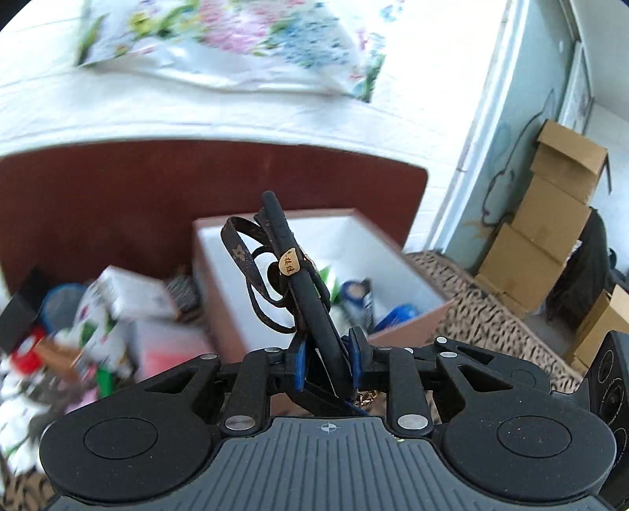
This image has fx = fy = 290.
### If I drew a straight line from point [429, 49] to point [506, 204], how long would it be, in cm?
Approximately 92.6 cm

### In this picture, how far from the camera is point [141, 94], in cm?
Approximately 27.3 cm

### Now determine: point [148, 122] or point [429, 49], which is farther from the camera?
Point [429, 49]

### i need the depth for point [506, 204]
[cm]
Approximately 115.4 cm

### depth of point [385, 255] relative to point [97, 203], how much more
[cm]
Approximately 20.8 cm

